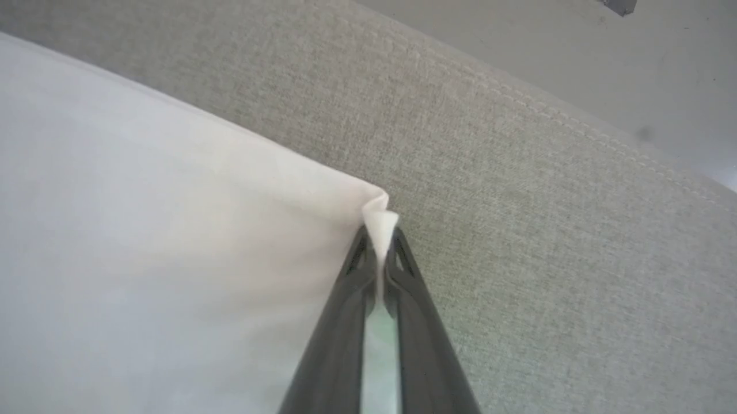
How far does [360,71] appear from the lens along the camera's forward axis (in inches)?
4.43

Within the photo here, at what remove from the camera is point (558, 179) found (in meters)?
0.118

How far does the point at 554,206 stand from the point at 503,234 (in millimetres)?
25

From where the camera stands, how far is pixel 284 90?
0.111 m

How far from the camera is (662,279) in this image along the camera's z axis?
0.387 feet

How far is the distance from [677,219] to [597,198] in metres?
0.040

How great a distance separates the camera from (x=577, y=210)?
0.118 metres

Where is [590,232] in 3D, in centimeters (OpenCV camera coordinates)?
(9.3, 1.1, 11.7)

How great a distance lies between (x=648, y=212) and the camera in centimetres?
11.9

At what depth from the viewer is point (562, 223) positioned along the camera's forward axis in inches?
4.62

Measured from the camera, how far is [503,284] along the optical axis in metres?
0.115

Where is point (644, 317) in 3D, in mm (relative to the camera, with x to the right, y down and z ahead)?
(118, 47, 117)

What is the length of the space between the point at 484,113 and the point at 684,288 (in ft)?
0.387

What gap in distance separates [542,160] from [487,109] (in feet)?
0.104

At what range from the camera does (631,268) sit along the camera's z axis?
0.386 feet

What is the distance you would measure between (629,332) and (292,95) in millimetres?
172

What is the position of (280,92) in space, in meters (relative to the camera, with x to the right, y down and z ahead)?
(-0.035, -0.045, 0.110)

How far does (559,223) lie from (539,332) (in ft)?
0.150
